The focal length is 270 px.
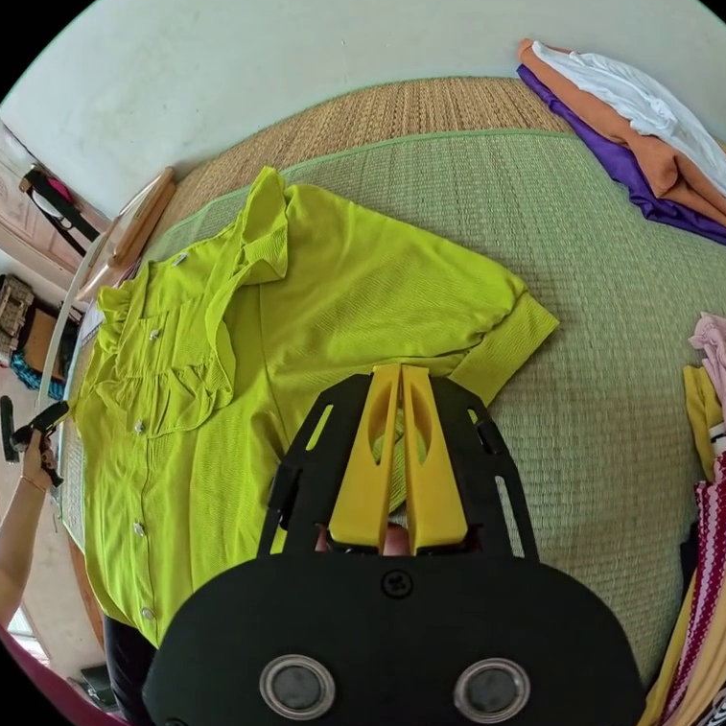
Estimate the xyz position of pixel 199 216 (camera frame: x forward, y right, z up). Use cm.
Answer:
(47.0, -35.3, 30.7)

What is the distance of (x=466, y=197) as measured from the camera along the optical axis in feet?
0.84

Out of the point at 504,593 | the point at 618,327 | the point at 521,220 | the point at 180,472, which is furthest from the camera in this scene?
the point at 180,472

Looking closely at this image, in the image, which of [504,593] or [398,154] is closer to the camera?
[504,593]

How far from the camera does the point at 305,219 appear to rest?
29.1 cm

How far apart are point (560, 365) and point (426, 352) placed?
0.11 meters

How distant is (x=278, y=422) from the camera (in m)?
0.23

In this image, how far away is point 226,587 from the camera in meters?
0.04

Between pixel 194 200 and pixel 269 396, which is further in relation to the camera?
pixel 194 200

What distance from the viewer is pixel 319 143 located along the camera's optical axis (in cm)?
40.1

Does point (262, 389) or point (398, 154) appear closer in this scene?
point (262, 389)

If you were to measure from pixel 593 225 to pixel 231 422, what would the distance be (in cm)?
43.4

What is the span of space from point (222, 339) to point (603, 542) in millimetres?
385

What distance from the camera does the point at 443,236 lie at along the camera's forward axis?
0.25m

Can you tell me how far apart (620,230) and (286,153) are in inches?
21.98

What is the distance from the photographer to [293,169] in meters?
0.39

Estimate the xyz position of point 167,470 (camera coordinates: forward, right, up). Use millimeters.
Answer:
(291, -265, -135)

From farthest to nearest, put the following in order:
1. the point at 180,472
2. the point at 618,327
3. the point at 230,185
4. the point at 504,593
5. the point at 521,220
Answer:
the point at 230,185, the point at 180,472, the point at 521,220, the point at 618,327, the point at 504,593

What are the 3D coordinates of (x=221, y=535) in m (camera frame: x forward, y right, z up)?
(0.234, -0.159, -0.180)

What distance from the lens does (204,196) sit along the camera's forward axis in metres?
0.51

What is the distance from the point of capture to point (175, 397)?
0.31 meters

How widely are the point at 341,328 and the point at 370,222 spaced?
0.410 feet

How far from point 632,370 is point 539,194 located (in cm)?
21.5
